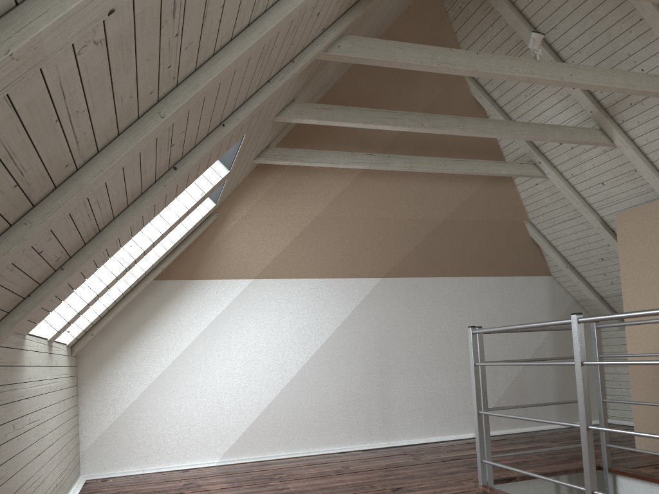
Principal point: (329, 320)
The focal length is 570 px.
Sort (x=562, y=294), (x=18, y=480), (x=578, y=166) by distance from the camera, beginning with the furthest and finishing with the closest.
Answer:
1. (x=562, y=294)
2. (x=578, y=166)
3. (x=18, y=480)

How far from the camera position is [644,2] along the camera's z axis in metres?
2.64

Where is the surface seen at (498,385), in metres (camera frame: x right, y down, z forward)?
(1.38, 0.53, 4.64)

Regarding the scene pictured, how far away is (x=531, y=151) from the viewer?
3850mm

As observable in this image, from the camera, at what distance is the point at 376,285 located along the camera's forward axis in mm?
4379

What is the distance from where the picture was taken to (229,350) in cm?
400

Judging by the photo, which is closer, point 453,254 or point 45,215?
point 45,215

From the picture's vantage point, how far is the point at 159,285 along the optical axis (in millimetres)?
3888

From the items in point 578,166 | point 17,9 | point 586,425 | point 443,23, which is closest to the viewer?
point 17,9

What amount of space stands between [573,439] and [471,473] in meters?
1.41

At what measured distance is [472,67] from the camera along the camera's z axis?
2.39m

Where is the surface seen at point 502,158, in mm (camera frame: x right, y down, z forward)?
(1265, -1182, 4129)

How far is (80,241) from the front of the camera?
1.73 m

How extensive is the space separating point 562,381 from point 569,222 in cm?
141

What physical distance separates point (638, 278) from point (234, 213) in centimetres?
265

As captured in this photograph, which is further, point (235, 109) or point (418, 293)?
point (418, 293)

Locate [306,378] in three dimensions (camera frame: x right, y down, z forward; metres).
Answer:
(-0.17, 0.43, 4.15)

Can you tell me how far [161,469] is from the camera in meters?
3.78

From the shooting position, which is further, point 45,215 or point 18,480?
point 18,480

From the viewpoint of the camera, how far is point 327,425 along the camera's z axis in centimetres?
417

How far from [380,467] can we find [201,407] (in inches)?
51.2

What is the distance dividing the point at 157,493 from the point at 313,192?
7.02 ft

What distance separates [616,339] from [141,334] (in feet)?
12.6
